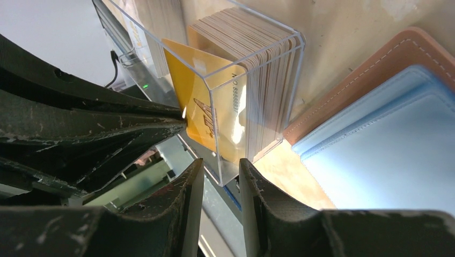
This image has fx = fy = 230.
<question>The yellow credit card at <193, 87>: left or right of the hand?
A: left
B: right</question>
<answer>A</answer>
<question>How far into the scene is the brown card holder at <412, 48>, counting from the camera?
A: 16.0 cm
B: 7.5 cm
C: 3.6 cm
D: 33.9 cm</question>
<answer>B</answer>
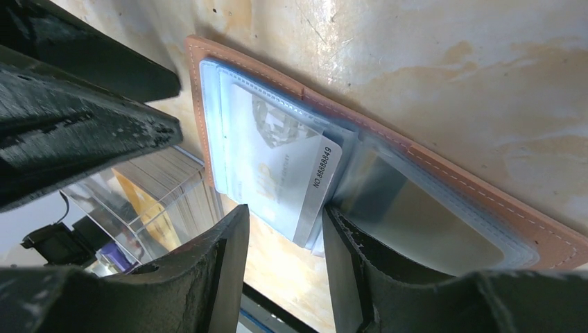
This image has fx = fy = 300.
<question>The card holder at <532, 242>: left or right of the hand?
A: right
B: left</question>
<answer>A</answer>
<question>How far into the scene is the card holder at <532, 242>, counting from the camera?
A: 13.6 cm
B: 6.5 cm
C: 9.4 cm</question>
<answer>C</answer>
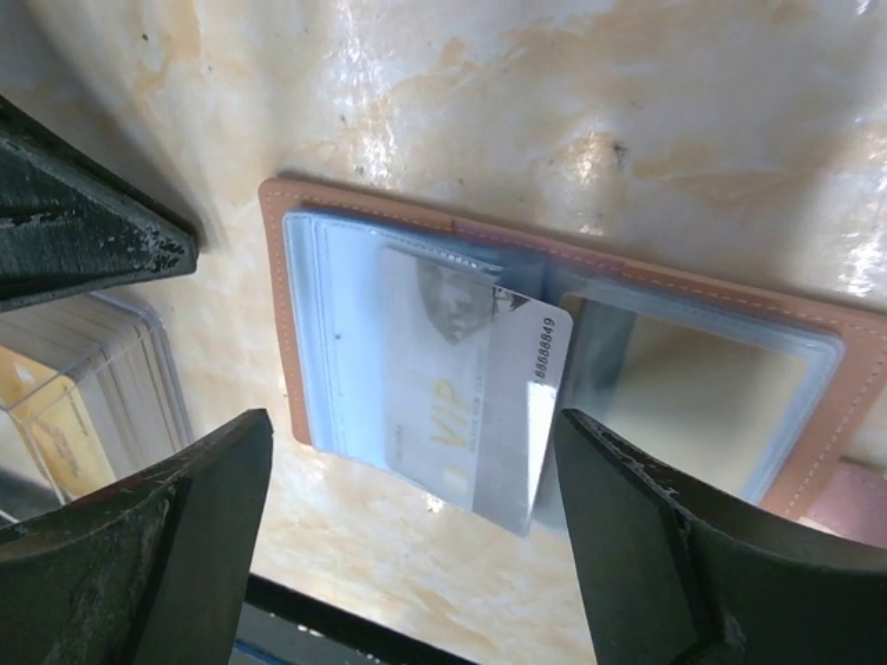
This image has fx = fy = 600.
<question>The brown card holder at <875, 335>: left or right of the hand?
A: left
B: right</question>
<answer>B</answer>
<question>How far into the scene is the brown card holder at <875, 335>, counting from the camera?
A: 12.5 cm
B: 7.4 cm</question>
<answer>A</answer>
